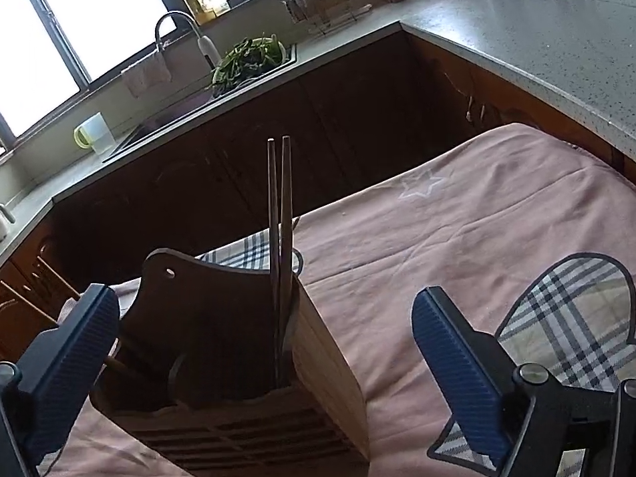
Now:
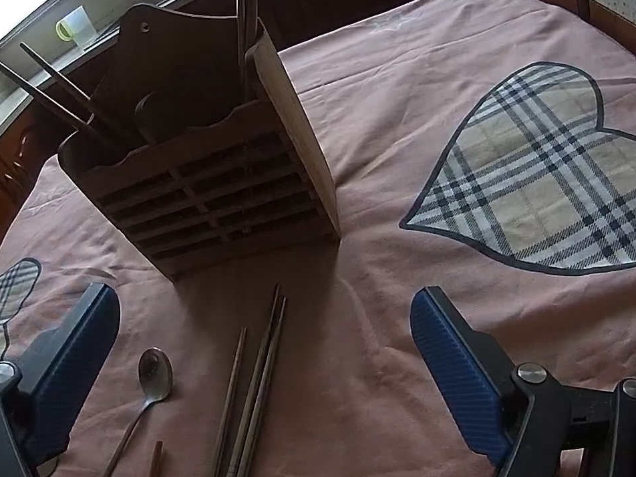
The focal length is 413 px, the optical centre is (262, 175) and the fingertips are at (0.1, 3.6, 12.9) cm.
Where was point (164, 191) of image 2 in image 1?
[199, 436]
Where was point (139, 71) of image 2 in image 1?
[164, 307]
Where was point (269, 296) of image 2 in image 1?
out of view
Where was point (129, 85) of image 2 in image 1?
[153, 316]
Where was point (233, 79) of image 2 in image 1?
[263, 329]
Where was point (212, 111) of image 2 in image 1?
[244, 379]
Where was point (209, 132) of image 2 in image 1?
[245, 407]
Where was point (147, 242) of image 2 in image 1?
[181, 460]
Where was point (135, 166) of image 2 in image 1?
[170, 419]
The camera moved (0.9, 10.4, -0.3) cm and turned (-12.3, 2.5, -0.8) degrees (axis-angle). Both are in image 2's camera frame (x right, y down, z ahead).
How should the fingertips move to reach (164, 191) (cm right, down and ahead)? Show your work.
Same point in image 1: (199, 436)
Lens distortion: too large to triangulate
Depth by eye ≈ 25.3 cm
Right of the camera ≈ -6.2 cm
Down from the camera ≈ 1.0 cm
Offset = (right, down, depth) - fingertips = (-6.2, 1.0, 25.3) - (0.1, 3.6, 12.9) = (-6.3, -2.6, 12.4) cm
If I closed now, would that point be between the fingertips? no
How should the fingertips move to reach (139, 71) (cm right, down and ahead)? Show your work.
Same point in image 1: (164, 307)
Lens distortion: too large to triangulate
Depth by eye ≈ 26.7 cm
Right of the camera ≈ -8.5 cm
Down from the camera ≈ -7.1 cm
Offset = (right, down, depth) - fingertips = (-8.5, -7.1, 26.7) - (0.1, 3.6, 12.9) = (-8.6, -10.7, 13.8) cm
If I closed now, would that point be between the fingertips? no
